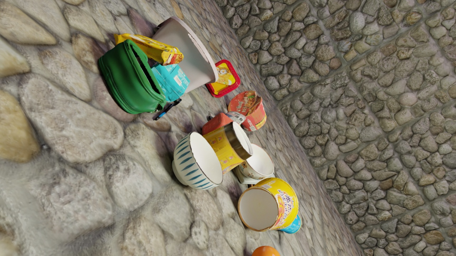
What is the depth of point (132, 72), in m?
0.590
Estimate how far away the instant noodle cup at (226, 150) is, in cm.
77.3
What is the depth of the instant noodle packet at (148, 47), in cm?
71.7
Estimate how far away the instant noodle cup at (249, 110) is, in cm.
127.3
